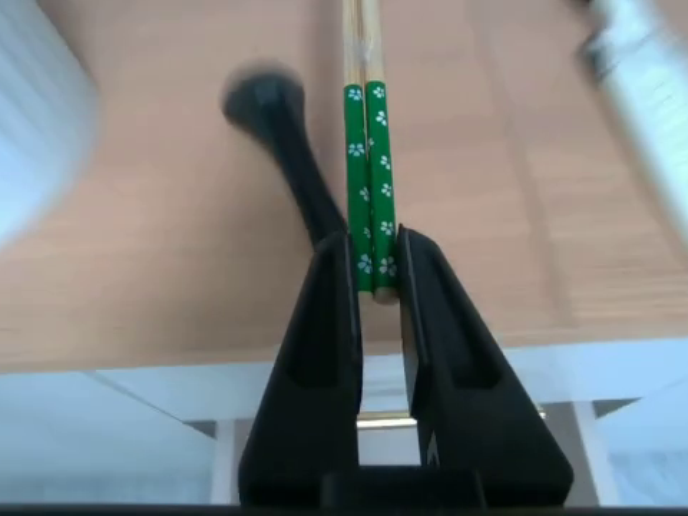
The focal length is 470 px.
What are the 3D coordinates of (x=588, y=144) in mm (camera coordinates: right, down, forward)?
(147, -68, 280)

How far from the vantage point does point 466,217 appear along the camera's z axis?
0.848ft

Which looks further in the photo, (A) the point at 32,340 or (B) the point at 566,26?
(B) the point at 566,26

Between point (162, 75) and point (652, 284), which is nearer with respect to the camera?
point (652, 284)

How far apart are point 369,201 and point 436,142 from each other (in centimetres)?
15.1

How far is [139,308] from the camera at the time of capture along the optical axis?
9.40 inches

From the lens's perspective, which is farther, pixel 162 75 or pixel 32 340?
pixel 162 75

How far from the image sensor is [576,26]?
0.337m

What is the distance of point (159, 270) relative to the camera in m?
0.250

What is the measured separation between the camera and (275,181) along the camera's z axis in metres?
0.278

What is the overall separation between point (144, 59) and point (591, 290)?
0.329 m

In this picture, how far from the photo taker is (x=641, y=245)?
24.5 centimetres

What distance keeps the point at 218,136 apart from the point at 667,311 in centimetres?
27.2

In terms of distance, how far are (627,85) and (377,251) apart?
23.8cm

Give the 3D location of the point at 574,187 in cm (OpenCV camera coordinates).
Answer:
(13.1, -4.0, 26.6)

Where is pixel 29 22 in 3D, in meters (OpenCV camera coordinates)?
(-0.156, -0.117, 0.229)

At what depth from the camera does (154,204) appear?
274 millimetres

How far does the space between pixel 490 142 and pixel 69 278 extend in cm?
25.4

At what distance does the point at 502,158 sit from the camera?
0.280 m

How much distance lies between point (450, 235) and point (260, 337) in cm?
11.3

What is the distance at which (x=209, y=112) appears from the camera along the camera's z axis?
313 mm
